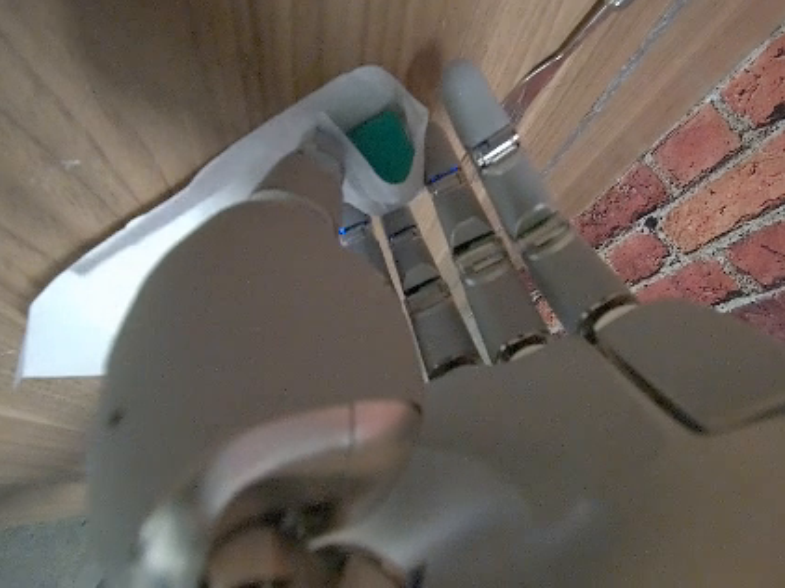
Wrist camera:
Test: the small blue-green block width greater than 3 centimetres?
No

